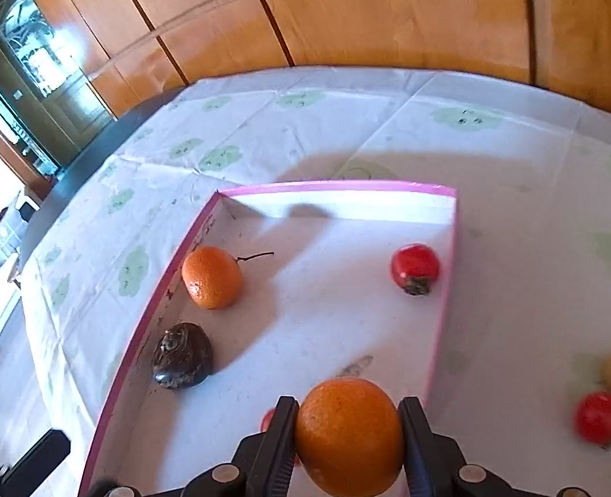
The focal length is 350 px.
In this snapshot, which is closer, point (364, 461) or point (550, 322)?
point (364, 461)

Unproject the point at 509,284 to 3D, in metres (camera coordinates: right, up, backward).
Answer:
(0.117, -0.017, -0.178)

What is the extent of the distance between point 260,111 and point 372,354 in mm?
356

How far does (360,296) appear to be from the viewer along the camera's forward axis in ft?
0.668

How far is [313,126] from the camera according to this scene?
353 mm

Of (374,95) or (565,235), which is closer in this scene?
(565,235)

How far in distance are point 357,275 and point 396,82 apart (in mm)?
267

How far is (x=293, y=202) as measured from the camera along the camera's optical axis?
260 mm

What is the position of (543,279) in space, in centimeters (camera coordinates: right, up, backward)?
(13.8, -1.3, -17.2)

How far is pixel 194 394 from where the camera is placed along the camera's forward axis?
7.99 inches

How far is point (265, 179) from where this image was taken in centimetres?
31.9

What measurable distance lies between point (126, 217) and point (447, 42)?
0.439 metres

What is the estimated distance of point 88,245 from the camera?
1.379 ft

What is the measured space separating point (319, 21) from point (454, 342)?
0.462 meters

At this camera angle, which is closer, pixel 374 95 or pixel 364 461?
pixel 364 461

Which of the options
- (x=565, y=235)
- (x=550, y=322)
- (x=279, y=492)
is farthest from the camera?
(x=565, y=235)

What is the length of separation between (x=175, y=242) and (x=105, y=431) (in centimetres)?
18.2

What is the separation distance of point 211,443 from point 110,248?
294 mm

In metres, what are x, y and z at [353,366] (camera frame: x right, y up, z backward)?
(0.025, -0.062, -0.178)

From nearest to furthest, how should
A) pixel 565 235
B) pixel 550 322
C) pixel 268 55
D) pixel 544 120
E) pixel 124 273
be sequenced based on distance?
pixel 550 322 → pixel 565 235 → pixel 544 120 → pixel 124 273 → pixel 268 55

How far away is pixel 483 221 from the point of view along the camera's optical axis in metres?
0.211

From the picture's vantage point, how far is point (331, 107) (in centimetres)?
36.9

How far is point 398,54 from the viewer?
15.82 inches
